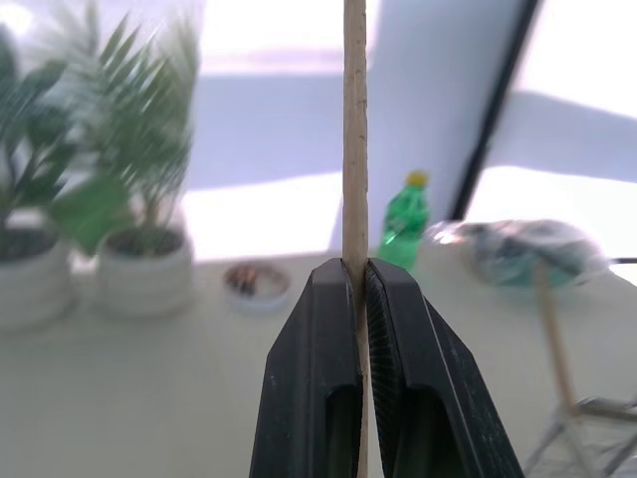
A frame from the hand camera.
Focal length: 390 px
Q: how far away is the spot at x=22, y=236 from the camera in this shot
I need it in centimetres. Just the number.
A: 40.5
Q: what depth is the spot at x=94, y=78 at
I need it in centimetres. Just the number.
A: 37.4
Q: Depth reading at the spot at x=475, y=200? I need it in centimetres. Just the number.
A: 101.8
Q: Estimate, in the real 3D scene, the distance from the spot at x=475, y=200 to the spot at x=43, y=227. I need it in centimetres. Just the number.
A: 92.8
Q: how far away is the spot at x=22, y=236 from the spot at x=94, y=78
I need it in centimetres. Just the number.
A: 17.9
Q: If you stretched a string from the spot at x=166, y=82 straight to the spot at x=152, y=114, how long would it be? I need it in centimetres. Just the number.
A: 3.7
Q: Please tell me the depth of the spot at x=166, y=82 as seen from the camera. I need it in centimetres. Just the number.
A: 40.2
